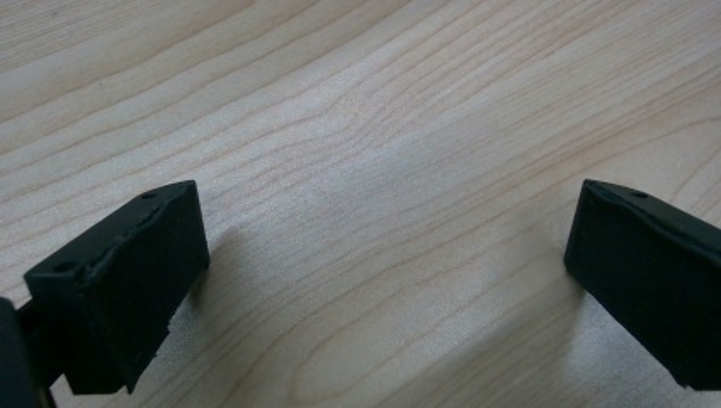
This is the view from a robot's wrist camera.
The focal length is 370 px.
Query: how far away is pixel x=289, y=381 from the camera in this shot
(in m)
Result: 0.09 m
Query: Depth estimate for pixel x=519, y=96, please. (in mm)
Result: 119 mm
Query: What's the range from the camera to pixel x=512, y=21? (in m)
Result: 0.13 m
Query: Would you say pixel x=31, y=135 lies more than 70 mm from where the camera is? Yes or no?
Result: yes
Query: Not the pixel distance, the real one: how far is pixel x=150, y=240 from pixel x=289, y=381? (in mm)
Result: 46 mm
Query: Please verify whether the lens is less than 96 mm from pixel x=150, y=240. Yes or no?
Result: yes
